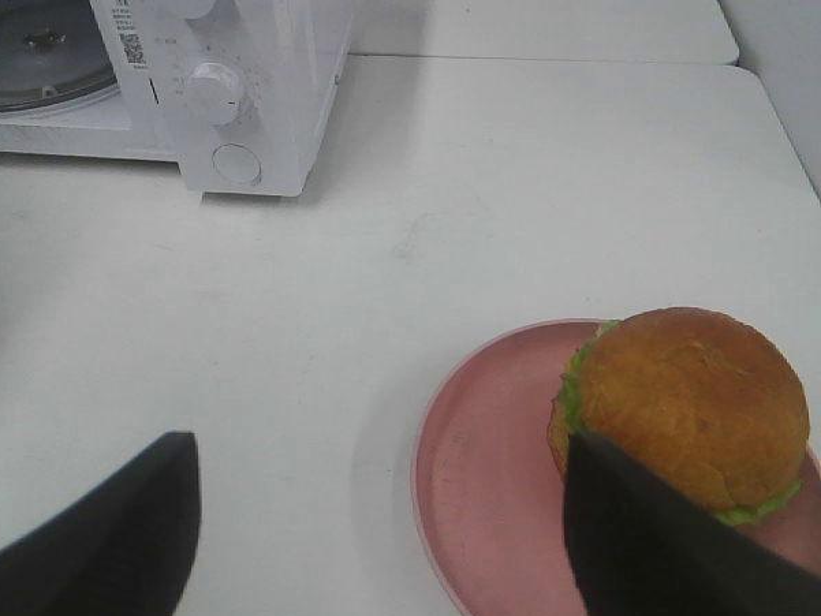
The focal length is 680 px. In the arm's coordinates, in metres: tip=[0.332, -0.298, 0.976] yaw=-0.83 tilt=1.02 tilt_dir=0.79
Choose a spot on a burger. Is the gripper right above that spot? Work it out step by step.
Burger: at (691, 411)
Where the gripper would land: below the image
Error right in the image ≈ 0.127 m
Error up in the image ≈ 0.094 m
Image right, in the arm's axes = (cos(yaw), sin(yaw)) = (cos(-0.83), sin(-0.83)) = (0.675, -0.738)
Image up, in the arm's axes = (-sin(yaw), cos(yaw)) = (0.738, 0.675)
Move = error right × image right + error up × image up = 0.127 × (0.675, -0.738) + 0.094 × (0.738, 0.675) = (0.155, -0.030) m
Target = tip + move = (0.332, -0.298) + (0.155, -0.030) = (0.487, -0.328) m
Length of the move = √(0.155² + (-0.030)²) = 0.158 m
Lined up (within 0.02 m)? 0.158 ≥ 0.02, so no
